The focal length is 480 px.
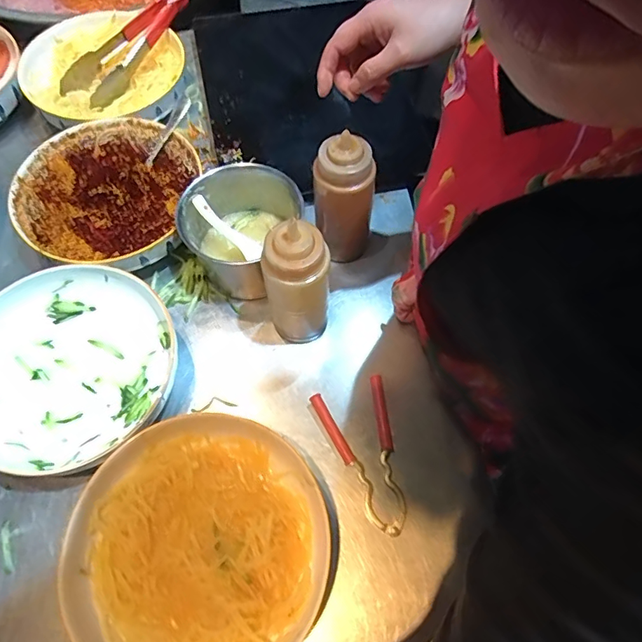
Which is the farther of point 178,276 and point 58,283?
point 178,276

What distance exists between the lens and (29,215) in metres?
0.586

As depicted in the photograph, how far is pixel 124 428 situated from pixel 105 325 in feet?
0.428

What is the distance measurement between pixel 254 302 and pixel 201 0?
1.955 feet

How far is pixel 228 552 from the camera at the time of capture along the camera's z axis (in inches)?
17.55

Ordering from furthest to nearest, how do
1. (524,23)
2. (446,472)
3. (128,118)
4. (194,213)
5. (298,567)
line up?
(128,118) → (194,213) → (446,472) → (298,567) → (524,23)

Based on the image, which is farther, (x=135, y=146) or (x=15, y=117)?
(x=15, y=117)

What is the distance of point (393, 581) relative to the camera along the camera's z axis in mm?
465

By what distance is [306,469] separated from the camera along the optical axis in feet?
1.466

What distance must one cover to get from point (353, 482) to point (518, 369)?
0.321m

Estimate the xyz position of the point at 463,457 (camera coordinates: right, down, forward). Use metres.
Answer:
(0.152, 0.145, 0.517)

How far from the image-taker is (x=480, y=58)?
0.893ft

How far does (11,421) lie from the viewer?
50.6 centimetres

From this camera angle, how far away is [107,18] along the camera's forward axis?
75.6 centimetres

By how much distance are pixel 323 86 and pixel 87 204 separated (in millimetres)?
339

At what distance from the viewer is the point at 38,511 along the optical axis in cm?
48.8

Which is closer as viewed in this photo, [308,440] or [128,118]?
[308,440]

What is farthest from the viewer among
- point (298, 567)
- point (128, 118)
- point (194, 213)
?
point (128, 118)

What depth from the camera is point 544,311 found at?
223 mm

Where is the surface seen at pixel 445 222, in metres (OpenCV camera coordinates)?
(0.073, -0.058, 0.283)

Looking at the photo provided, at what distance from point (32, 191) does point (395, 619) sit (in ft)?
2.076

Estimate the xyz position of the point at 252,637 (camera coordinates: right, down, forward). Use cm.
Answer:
(-6.0, 27.3, 41.9)

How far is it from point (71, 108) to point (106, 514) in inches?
21.36
